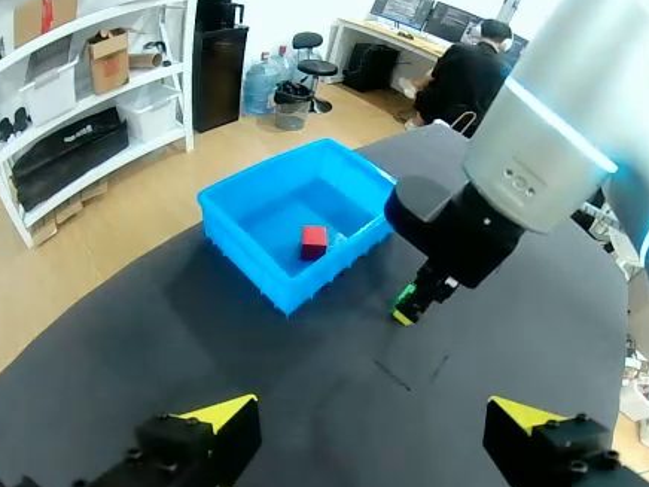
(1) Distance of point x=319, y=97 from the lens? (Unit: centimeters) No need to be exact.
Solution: 249 cm
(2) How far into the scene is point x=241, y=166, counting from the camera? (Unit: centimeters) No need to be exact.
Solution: 169 cm
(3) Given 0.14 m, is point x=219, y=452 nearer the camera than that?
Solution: yep
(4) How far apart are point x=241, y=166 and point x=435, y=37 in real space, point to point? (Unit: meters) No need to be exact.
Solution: 2.03 m
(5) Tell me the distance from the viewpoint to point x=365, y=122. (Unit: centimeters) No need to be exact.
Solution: 231 cm
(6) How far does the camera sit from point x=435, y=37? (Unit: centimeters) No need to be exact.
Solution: 222 cm
